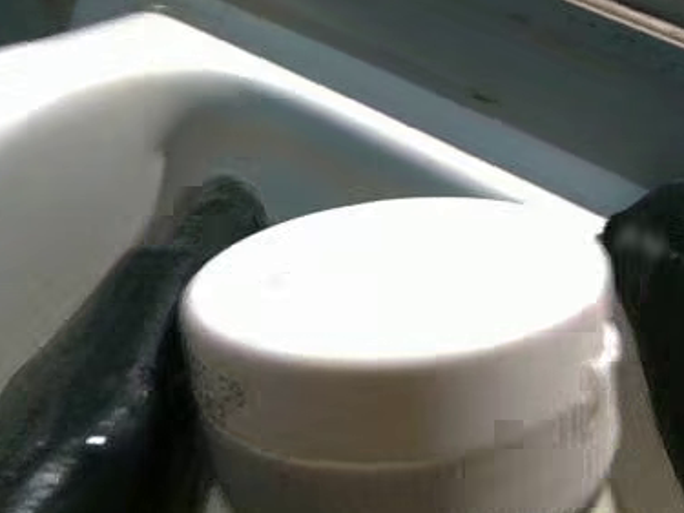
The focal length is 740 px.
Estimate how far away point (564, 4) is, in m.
0.13
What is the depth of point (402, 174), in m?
0.10
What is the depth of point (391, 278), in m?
0.07
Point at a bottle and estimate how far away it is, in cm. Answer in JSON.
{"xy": [404, 358], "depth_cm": 5.6}
